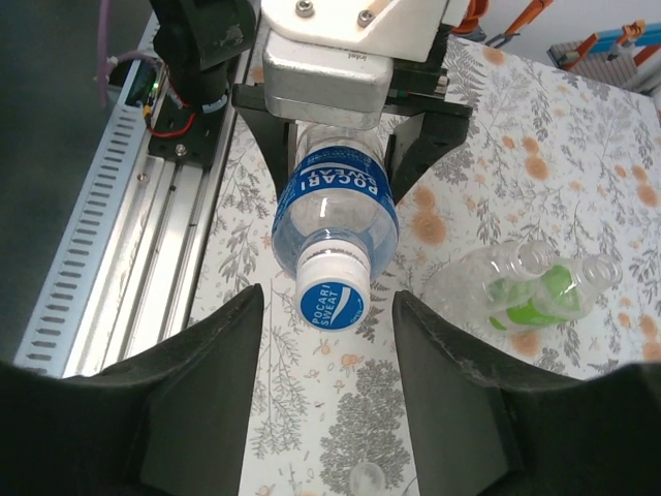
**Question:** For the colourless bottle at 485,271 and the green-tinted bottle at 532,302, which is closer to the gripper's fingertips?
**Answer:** colourless bottle

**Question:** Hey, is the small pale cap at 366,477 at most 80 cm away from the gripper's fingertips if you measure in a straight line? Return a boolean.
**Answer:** true

